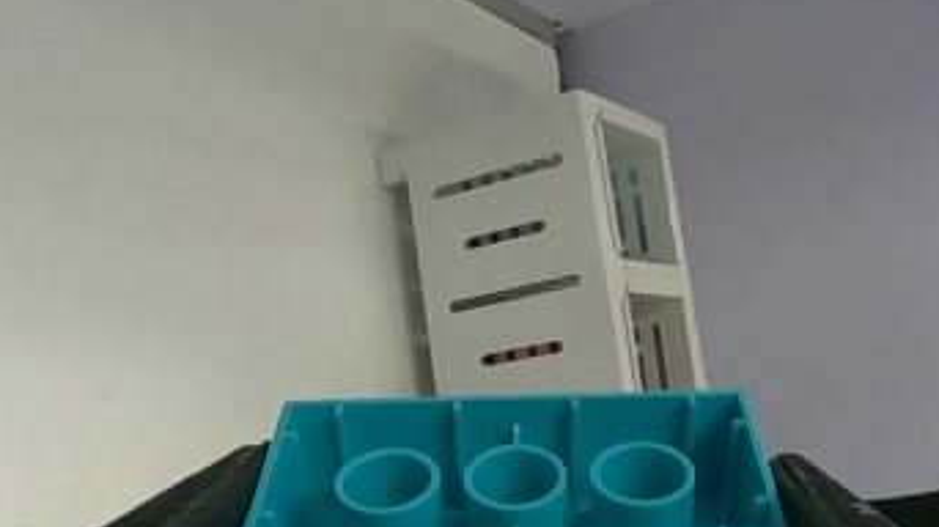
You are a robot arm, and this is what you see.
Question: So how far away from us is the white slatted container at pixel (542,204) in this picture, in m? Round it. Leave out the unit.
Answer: 0.54

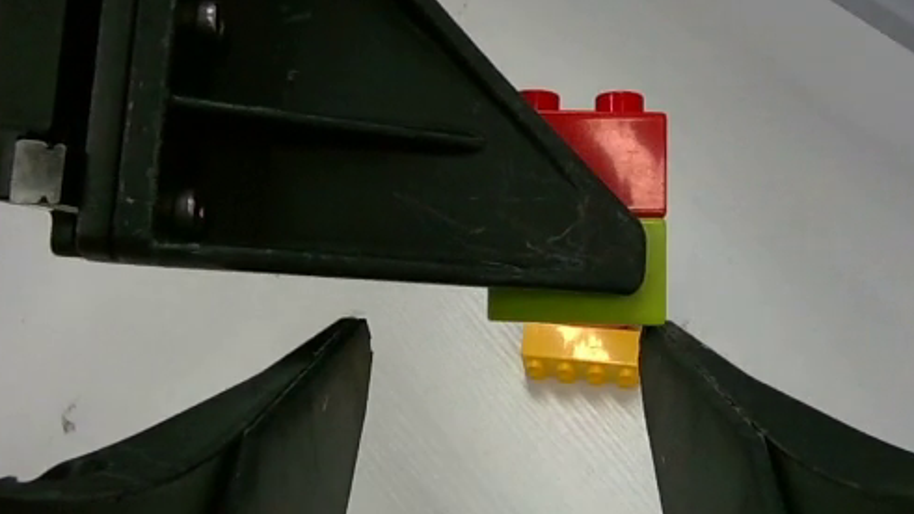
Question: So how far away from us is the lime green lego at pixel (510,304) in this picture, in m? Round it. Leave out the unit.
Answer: 0.13

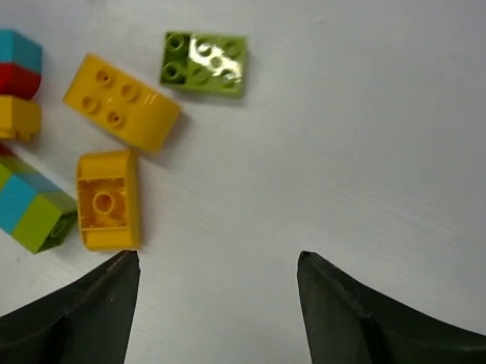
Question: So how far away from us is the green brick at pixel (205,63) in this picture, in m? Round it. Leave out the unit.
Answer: 0.23

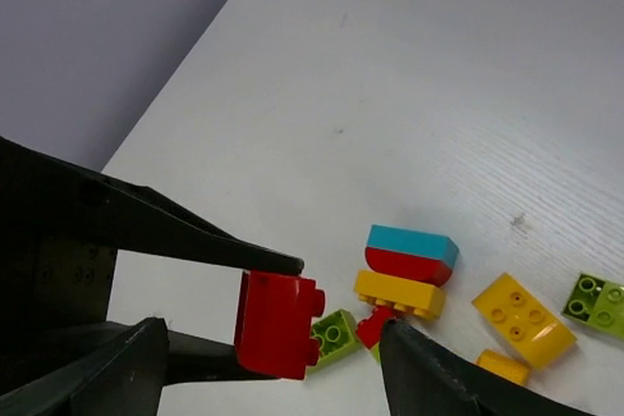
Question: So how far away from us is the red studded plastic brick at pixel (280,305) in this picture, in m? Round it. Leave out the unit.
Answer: 0.16

